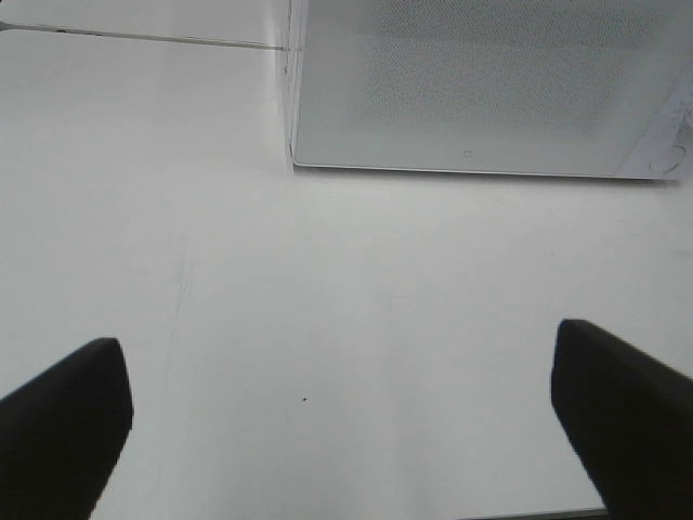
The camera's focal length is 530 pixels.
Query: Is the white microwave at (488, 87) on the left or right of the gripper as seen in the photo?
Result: right
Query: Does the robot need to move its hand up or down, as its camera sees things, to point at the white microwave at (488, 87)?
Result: up
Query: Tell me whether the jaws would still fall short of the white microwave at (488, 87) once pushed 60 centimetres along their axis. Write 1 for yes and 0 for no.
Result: 0
